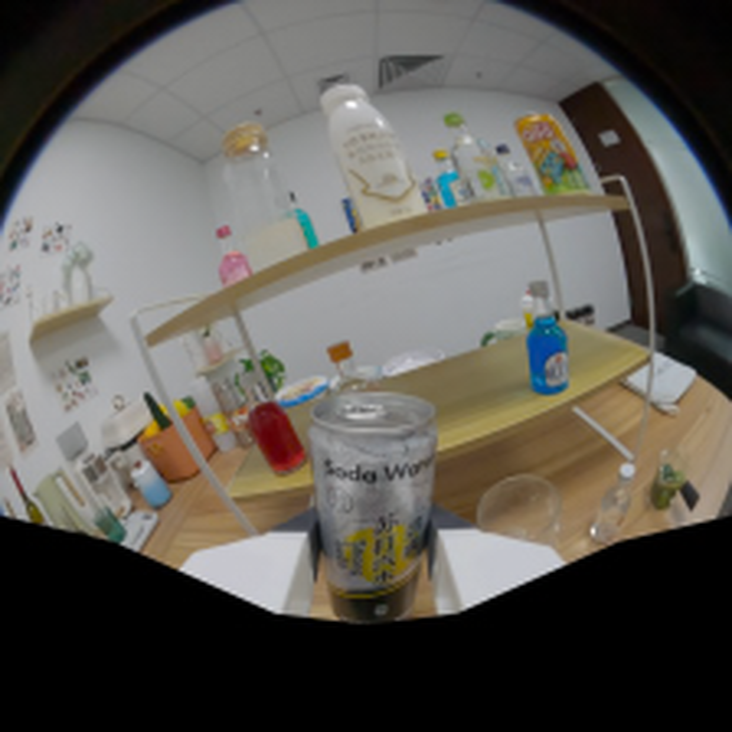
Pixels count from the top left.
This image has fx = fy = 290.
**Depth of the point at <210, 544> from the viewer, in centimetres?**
36.6 centimetres

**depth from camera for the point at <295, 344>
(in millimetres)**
2072 millimetres

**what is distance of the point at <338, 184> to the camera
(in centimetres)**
171.0 centimetres

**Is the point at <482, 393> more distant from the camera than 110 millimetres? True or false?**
true

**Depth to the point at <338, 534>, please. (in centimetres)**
10.2 centimetres

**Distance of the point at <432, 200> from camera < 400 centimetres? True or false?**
true

